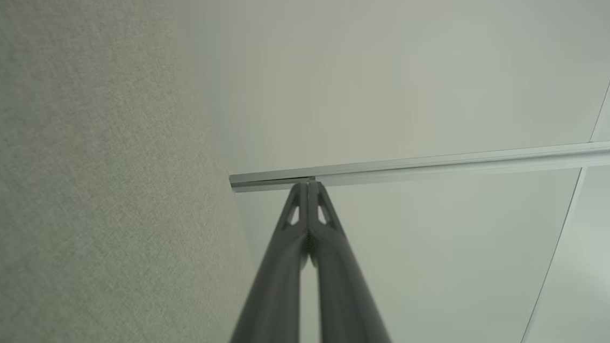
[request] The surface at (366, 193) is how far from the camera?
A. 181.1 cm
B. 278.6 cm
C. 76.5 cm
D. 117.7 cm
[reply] C
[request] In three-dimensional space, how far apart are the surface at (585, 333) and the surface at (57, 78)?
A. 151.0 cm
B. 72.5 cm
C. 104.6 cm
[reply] A
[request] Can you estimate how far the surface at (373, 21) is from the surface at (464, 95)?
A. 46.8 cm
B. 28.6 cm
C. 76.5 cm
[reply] B
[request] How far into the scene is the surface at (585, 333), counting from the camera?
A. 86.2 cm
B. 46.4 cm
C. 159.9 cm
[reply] A
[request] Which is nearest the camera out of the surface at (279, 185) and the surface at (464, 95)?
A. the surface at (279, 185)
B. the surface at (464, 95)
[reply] B
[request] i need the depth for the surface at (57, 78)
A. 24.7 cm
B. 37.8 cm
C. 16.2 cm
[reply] C
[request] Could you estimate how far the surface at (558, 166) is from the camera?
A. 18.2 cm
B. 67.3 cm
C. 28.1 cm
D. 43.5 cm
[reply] B
